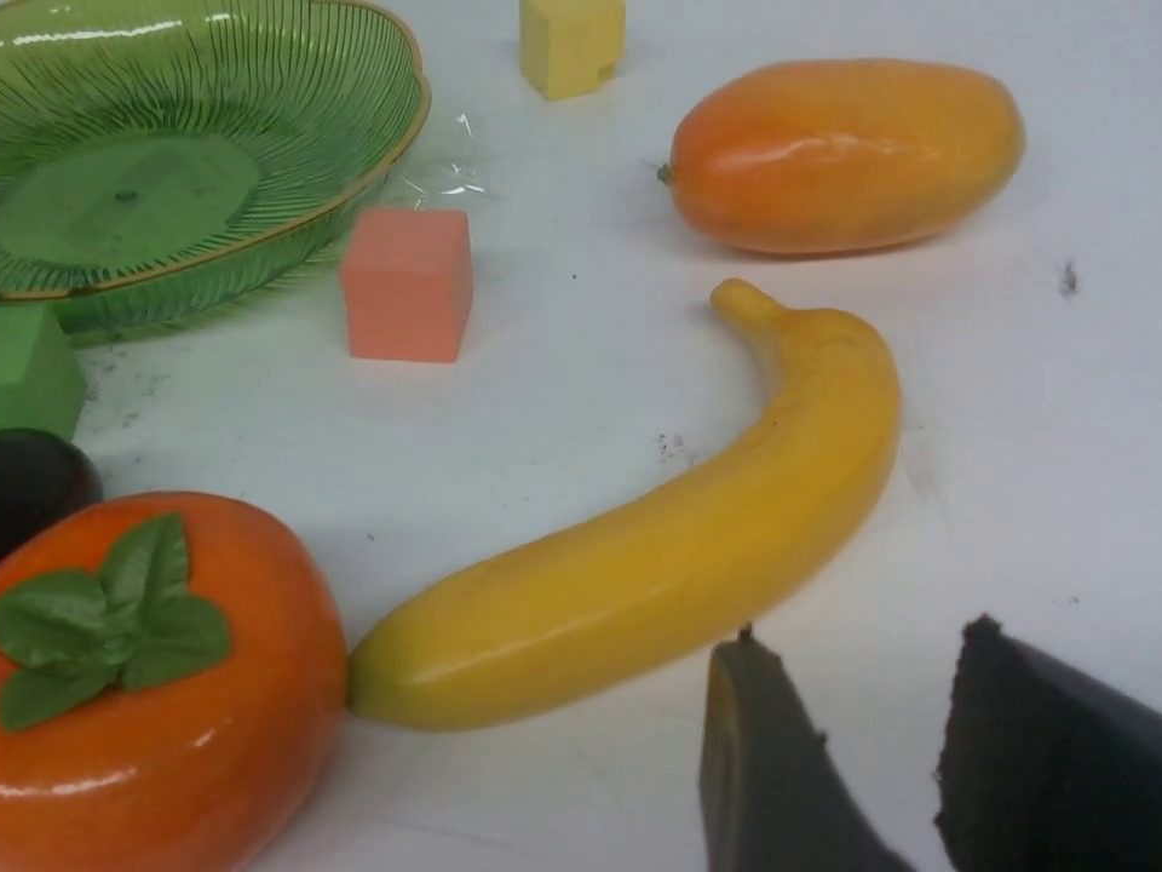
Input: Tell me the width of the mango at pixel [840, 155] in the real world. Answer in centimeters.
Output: 6.3 centimeters
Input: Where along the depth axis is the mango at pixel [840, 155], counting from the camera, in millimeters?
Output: 348 millimeters
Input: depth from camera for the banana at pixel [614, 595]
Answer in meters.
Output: 0.246 meters
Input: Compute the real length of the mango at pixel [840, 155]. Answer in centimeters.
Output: 11.6 centimeters
